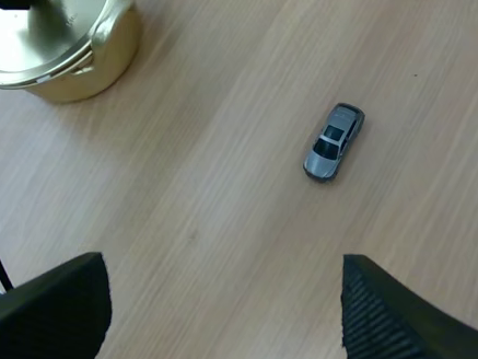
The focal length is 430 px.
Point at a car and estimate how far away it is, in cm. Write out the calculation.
Position in the image: (341, 128)
Edges: (313, 179), (353, 106)
Span in the image = sqrt((353 - 313)**2 + (179 - 106)**2) = 83 px
Real span ~ 6.6 cm
Distance from the camera = focal length * real span / span in the image = 430 * 6.6 / 83 = 34.2 cm
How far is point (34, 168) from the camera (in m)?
0.386
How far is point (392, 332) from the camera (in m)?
0.080
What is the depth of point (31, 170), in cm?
38.6
